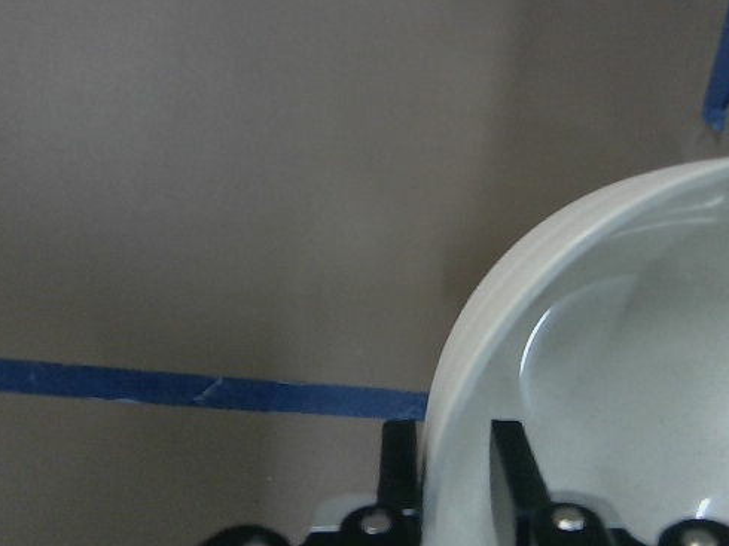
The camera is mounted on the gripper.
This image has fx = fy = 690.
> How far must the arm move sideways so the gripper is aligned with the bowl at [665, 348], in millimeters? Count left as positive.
-64
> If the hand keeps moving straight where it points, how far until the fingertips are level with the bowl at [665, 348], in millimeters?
42
